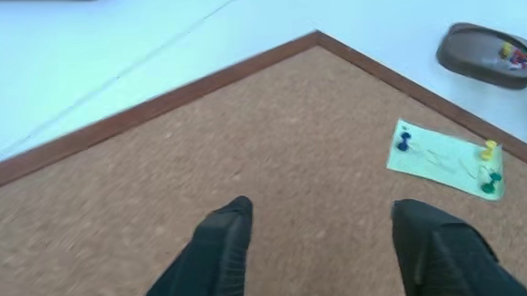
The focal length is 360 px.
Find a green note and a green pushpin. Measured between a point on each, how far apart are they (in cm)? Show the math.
Green note: at (437, 156), depth: about 24.4 cm
Green pushpin: at (488, 187), depth: about 22.6 cm
Difference across the image: about 3.3 cm
Depth difference = 24.4 - 22.6 = 1.8 cm
Straight-line distance = sqrt(difference across the image^2 + depth difference^2) = sqrt(3.3^2 + 1.8^2) = 3.8 cm
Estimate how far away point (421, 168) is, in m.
0.235
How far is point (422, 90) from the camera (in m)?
0.292
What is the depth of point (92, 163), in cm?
21.3
